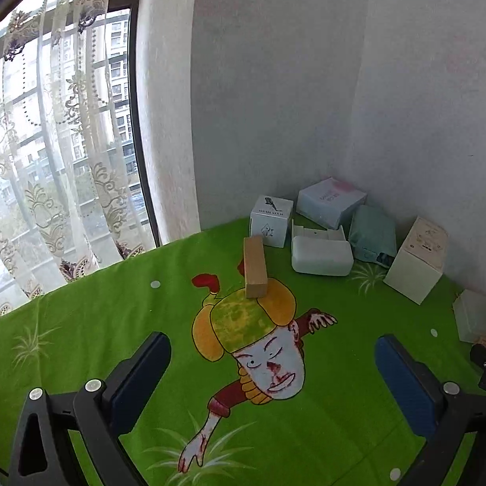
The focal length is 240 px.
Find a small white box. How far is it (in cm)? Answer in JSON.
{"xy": [271, 220], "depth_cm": 25.0}
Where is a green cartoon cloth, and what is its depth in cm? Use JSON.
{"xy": [118, 307], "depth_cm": 19.2}
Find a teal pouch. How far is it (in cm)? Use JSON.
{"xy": [373, 234], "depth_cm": 25.7}
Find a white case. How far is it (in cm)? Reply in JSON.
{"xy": [322, 256], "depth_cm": 23.3}
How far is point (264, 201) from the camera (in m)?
0.26
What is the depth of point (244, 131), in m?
0.23
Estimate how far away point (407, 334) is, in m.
0.20
